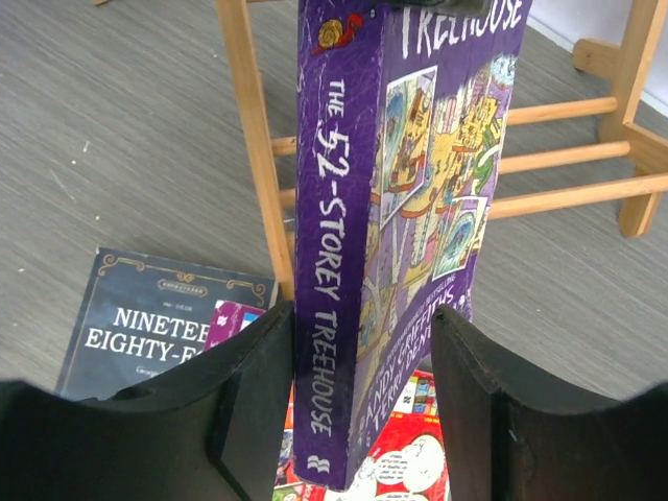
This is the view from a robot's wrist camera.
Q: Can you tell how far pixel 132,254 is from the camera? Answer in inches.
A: 14.6
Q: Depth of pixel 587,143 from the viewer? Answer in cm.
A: 45.2
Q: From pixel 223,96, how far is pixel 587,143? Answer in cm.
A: 37.1
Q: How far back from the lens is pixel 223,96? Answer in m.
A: 0.441
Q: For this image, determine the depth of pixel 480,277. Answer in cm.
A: 42.2
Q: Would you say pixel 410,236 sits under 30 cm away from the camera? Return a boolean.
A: true
